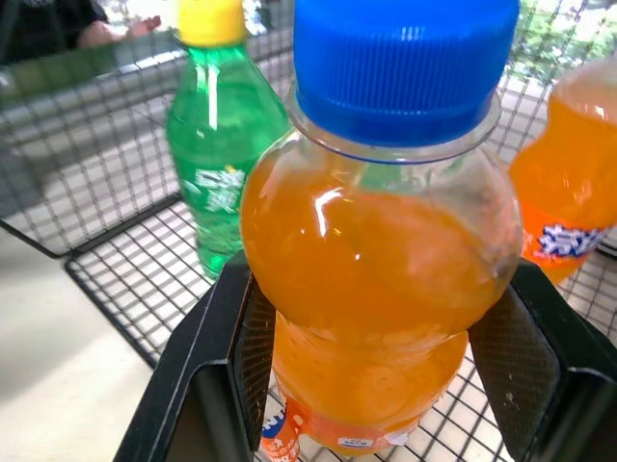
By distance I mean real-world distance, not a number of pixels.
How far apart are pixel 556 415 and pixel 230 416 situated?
0.174 feet

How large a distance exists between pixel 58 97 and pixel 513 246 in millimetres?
329

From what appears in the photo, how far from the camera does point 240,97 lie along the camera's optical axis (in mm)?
179

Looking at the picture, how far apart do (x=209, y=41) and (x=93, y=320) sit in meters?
0.172

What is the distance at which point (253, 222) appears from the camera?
0.068 meters

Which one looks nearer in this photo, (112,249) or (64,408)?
(64,408)

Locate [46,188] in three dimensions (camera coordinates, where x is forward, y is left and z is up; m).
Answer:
(0.309, 0.211, 0.034)

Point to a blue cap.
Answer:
(405, 58)

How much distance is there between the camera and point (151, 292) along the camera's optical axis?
24.4 centimetres

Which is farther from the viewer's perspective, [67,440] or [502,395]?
[67,440]

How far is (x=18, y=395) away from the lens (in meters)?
0.192

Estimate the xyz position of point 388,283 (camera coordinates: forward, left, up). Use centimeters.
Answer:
(6.1, -1.3, -0.9)

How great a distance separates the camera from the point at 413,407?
9.8 cm

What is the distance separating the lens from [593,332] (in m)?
0.061

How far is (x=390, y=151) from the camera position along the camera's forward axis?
55 millimetres

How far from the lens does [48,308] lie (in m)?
0.229

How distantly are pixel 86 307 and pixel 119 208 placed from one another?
0.309 feet

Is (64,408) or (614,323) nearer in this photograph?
(64,408)
